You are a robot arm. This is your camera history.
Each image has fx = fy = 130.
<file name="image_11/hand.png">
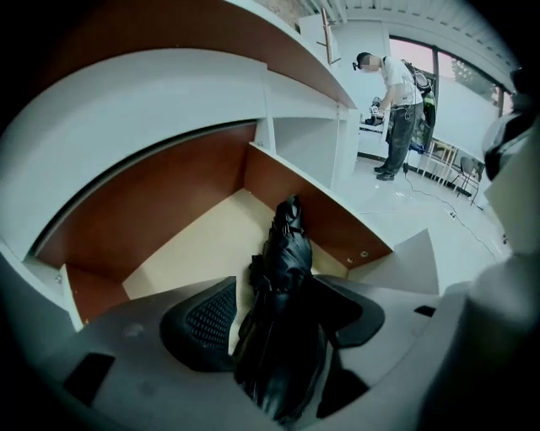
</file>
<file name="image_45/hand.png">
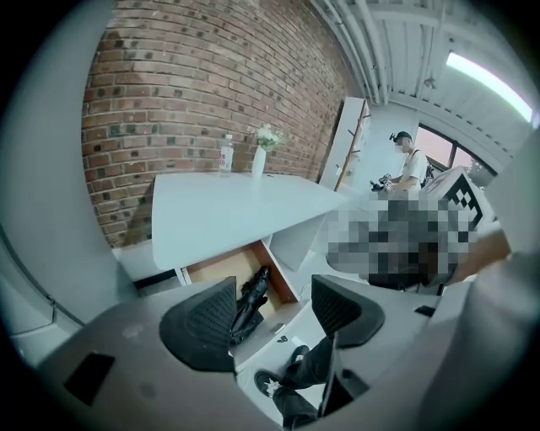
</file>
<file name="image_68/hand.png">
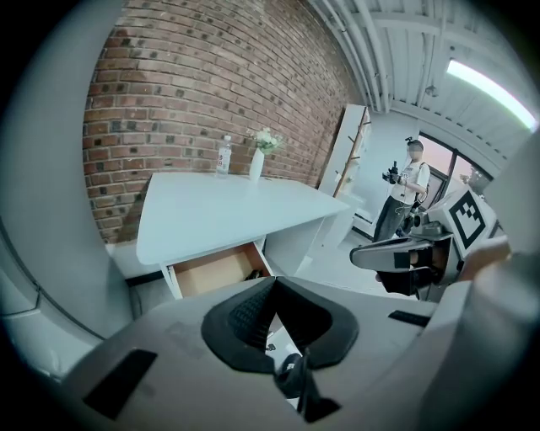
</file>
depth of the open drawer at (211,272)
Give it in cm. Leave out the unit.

39.4

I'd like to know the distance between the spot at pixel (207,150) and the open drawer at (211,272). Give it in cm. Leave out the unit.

61.9

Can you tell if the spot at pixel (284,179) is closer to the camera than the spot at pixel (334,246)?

yes

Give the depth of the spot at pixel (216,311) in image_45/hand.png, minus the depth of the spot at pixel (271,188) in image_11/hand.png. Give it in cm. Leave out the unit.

-13.5

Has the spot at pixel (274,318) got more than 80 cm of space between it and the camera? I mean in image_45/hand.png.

no

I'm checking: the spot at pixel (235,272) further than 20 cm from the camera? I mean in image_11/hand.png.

no

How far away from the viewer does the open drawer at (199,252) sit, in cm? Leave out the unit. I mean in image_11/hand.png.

15.2

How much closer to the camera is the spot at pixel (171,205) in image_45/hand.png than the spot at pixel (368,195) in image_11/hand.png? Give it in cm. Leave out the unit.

80.9

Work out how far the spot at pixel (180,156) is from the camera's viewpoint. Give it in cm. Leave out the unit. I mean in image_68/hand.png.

53.8

